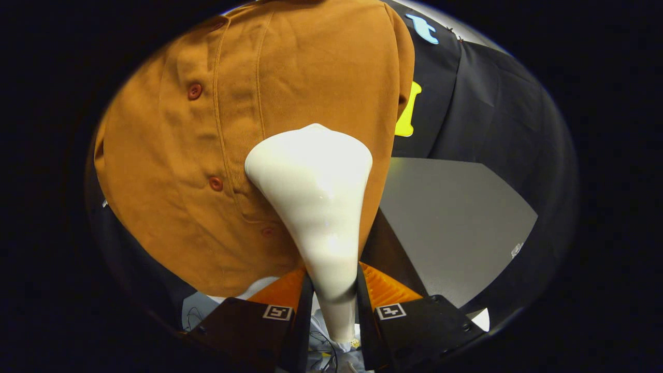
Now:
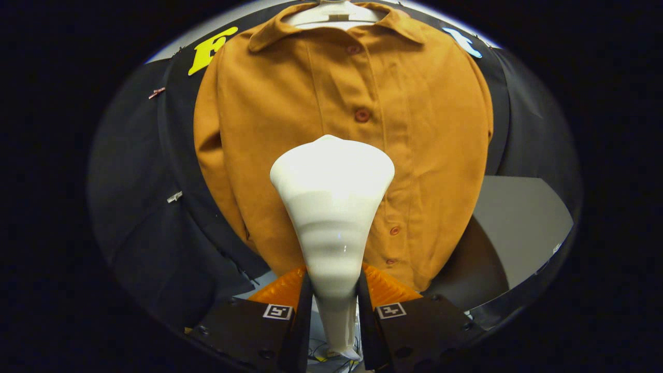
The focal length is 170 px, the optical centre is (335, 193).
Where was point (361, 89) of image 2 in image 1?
[200, 66]
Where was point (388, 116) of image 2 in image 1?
[220, 88]
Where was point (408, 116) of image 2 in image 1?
[247, 83]
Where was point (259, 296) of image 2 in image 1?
on the gripper
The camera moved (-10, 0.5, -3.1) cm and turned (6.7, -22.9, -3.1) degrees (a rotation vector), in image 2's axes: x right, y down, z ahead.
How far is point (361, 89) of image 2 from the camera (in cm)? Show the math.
In image 1: (200, 66)
Lens distortion: too large to triangulate
Depth ≈ 14.2 cm
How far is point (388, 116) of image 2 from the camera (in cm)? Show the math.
In image 1: (220, 88)
Lens distortion: too large to triangulate
Depth ≈ 15.5 cm
